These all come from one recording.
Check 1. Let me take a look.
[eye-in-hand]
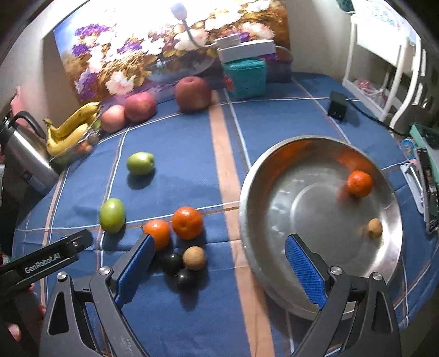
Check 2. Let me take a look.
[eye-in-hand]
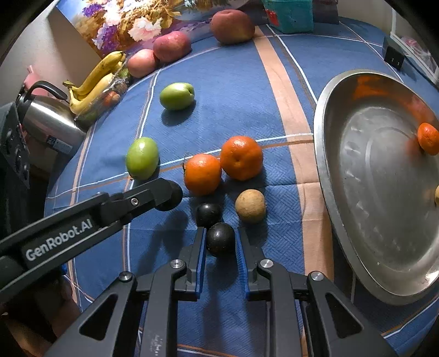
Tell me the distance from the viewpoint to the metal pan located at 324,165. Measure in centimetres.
Close to 9.6 cm.
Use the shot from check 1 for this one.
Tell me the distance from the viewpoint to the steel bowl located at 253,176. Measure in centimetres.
18.2 cm or so.
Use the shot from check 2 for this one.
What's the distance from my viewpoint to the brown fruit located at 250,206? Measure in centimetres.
Maybe 11.8 cm.
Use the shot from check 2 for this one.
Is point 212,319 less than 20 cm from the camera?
Yes.
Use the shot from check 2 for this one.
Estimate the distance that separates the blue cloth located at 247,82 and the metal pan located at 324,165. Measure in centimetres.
~14.1 cm
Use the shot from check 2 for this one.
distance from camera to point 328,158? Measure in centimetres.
Somewhere near 10.1 cm.
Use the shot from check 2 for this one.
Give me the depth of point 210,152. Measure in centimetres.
It's about 16.6 cm away.
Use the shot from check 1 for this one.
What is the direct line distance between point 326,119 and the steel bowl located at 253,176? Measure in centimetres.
Roughly 22.9 cm.
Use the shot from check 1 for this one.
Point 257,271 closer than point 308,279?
No.
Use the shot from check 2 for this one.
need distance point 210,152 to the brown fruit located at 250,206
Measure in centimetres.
roughly 7.5 cm
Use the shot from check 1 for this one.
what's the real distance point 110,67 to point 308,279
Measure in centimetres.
It comes to 50.0 cm.
